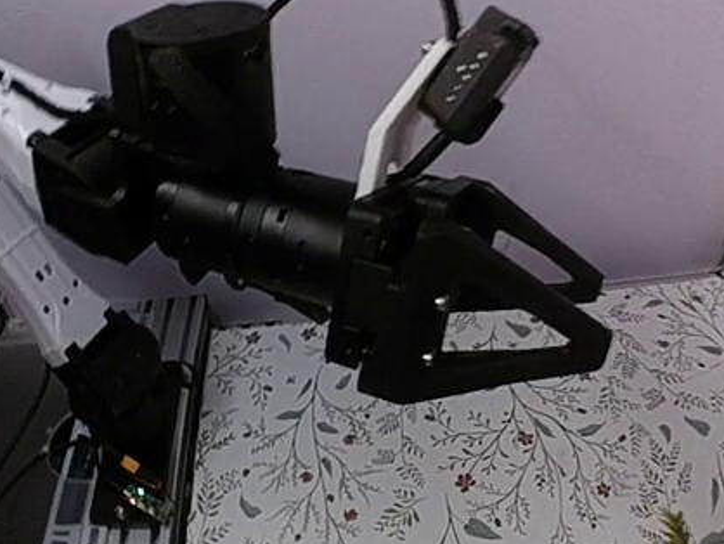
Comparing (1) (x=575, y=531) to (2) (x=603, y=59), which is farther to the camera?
(2) (x=603, y=59)

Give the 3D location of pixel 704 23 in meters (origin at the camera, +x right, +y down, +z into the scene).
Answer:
(0.380, -0.281, 0.544)

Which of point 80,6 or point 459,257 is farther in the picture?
point 80,6

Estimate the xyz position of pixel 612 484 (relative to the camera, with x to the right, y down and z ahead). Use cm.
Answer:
(22.5, 19.1, 47.5)

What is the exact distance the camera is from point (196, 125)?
22.0cm

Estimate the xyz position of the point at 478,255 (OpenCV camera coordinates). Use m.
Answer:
(0.038, -0.005, 0.188)

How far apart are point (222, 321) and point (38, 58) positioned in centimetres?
38.8

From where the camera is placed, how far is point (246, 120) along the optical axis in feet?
0.749

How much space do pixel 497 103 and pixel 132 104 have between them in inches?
5.93

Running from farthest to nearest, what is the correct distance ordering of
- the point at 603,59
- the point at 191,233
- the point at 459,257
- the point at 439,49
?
the point at 603,59, the point at 191,233, the point at 439,49, the point at 459,257

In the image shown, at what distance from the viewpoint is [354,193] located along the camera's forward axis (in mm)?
243

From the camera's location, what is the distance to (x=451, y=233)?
18.8 centimetres

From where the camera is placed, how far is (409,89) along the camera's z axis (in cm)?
21.3

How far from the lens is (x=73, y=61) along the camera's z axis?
1.728ft

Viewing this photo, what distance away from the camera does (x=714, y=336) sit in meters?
0.604

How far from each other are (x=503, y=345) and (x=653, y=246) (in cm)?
28.8

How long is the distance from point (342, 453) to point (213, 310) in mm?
286

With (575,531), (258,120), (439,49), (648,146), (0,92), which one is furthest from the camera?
(648,146)

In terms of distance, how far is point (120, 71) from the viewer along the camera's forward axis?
0.746ft

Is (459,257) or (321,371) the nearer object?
(459,257)

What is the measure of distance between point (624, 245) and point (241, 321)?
0.509 m

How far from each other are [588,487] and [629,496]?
0.040 m

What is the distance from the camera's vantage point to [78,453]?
537 mm
